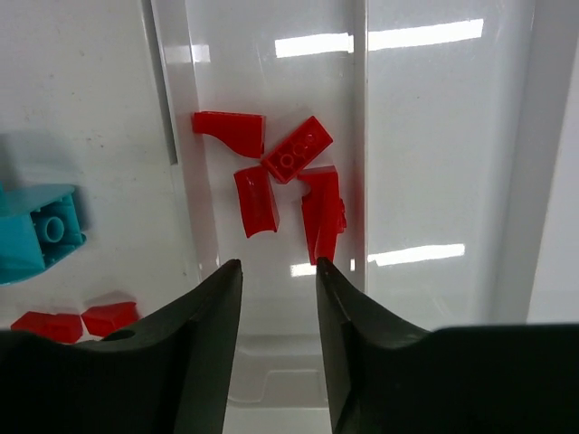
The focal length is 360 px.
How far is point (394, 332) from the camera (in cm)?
7.3
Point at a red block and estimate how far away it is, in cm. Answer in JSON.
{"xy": [310, 139], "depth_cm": 17.0}
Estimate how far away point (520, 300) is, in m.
0.205
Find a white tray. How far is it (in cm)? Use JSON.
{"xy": [439, 99], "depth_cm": 17.1}
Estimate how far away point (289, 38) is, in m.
0.165
